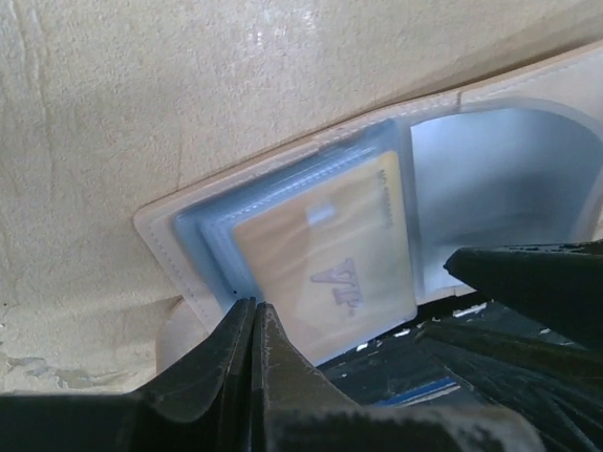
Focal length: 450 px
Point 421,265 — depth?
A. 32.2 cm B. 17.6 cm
B
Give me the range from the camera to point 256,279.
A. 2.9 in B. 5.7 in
B
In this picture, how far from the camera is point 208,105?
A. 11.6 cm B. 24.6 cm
A
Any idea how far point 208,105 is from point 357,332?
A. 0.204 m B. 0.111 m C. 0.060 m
B
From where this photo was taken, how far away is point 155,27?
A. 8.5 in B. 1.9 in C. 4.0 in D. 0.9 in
C
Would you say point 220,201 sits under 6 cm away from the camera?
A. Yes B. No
B
